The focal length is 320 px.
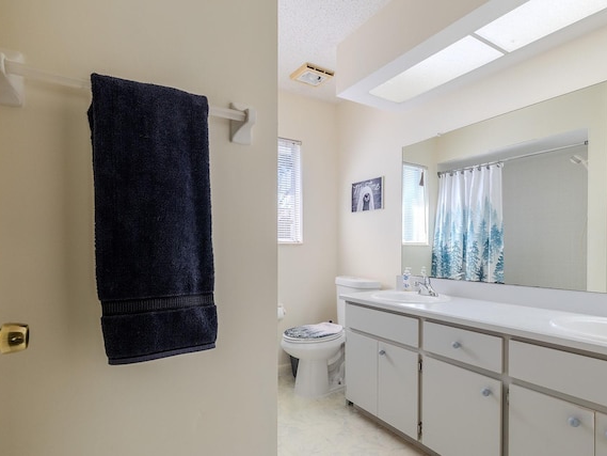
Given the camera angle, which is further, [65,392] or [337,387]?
[337,387]

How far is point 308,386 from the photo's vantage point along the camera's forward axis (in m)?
2.46

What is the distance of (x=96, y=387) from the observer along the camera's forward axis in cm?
73

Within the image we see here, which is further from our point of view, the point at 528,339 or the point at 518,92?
the point at 518,92

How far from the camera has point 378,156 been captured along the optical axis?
9.12 feet

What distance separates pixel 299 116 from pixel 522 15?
1847 millimetres

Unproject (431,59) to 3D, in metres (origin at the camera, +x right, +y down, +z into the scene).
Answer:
(0.74, -0.97, 1.84)

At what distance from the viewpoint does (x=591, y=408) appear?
1.13m

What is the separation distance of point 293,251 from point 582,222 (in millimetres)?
2012

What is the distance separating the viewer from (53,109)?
0.71m

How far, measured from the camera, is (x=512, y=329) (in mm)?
1331

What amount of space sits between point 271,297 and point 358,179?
2190 millimetres

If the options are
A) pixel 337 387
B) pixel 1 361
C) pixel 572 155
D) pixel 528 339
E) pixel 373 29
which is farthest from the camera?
pixel 337 387

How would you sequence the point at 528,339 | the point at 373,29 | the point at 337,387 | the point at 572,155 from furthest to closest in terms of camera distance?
the point at 337,387
the point at 373,29
the point at 572,155
the point at 528,339

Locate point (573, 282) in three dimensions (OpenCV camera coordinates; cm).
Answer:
(138, 28, 162)

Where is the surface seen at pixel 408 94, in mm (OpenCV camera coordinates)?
(719, -915, 2198)

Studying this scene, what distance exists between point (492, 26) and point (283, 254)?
6.91ft

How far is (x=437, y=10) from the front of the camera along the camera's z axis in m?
1.57

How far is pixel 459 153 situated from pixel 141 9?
203 centimetres

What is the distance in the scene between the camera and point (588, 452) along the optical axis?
113 cm

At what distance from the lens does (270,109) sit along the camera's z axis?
3.22 ft

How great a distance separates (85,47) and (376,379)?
82.1 inches

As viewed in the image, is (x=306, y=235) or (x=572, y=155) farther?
(x=306, y=235)
